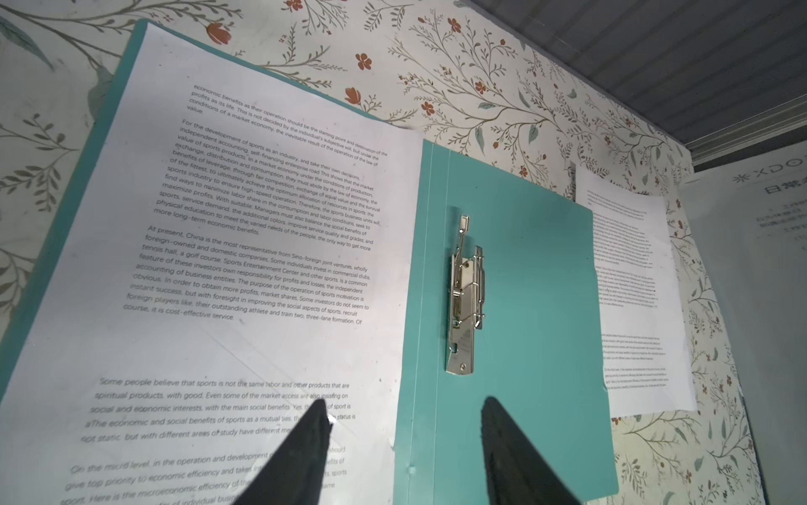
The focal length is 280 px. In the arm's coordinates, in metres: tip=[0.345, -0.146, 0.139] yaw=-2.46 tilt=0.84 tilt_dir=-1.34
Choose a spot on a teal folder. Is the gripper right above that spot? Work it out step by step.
Teal folder: pixel (539, 341)
Spot straight below the gripper: (325, 375)
Error right in the picture ≈ 0.222 m
Error up in the picture ≈ 0.018 m
Picture right, in the arm's axes = (cos(yaw), sin(yaw)) = (cos(-2.46), sin(-2.46)) = (-0.777, -0.630)
Picture up, in the arm's axes = (-sin(yaw), cos(yaw)) = (0.630, -0.777)
Move = error right × picture right + error up × picture up = 0.222 × (-0.777, -0.630) + 0.018 × (0.630, -0.777) = (-0.161, -0.154) m
New position = tip + move = (0.345, -0.146) + (-0.161, -0.154) = (0.184, -0.300) m
Length of the move = √((-0.161)² + (-0.154)²) = 0.223 m
Lined up (within 0.02 m)? 0.223 ≥ 0.02, so no
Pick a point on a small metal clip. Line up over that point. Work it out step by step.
Small metal clip: pixel (466, 290)
Spot straight below the gripper: (325, 375)
Error right in the picture ≈ 0.118 m
Error up in the picture ≈ 0.061 m
Picture right, in the arm's axes = (cos(yaw), sin(yaw)) = (cos(-2.46), sin(-2.46)) = (-0.777, -0.630)
Picture up, in the arm's axes = (-sin(yaw), cos(yaw)) = (0.630, -0.777)
Move = error right × picture right + error up × picture up = 0.118 × (-0.777, -0.630) + 0.061 × (0.630, -0.777) = (-0.053, -0.122) m
New position = tip + move = (0.345, -0.146) + (-0.053, -0.122) = (0.292, -0.268) m
Length of the move = √((-0.053)² + (-0.122)²) = 0.133 m
Lined up before moving (within 0.02 m)? 0.133 ≥ 0.02, so no
